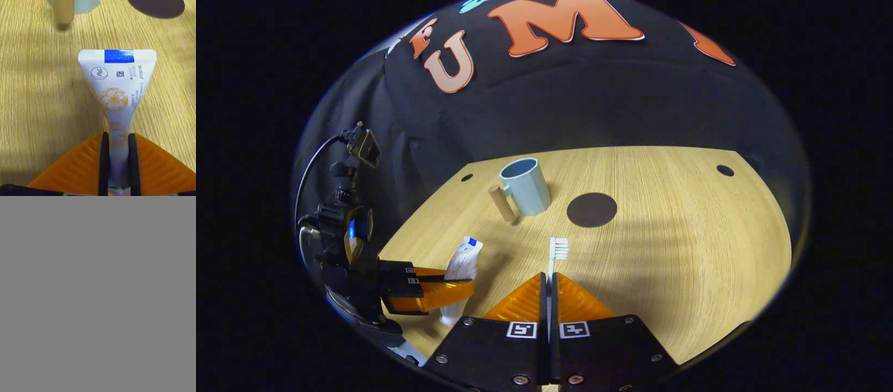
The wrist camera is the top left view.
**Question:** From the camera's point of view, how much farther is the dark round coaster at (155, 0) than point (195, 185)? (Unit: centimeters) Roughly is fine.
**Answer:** That's about 19 cm.

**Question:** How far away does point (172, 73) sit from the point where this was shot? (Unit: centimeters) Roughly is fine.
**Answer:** It's roughly 23 cm from the lens.

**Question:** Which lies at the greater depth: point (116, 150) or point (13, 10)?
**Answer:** It would be point (13, 10).

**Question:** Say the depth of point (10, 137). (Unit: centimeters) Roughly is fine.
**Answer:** Close to 19 cm.

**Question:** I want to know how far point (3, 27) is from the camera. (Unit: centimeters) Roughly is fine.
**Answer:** Somewhere near 24 cm.

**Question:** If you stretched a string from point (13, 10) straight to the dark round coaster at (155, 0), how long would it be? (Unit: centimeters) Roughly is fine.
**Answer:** Roughly 21 cm.

